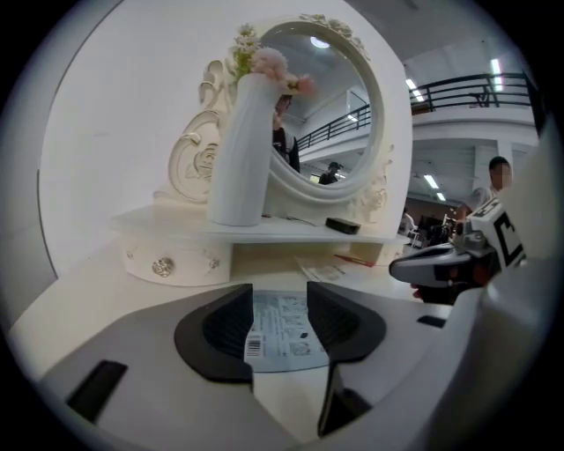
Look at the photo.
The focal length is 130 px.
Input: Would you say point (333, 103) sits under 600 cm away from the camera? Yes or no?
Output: Yes
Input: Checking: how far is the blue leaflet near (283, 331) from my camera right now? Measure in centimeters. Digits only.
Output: 12.2
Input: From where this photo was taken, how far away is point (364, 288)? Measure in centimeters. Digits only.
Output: 22.4
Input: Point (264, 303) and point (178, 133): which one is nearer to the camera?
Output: point (264, 303)
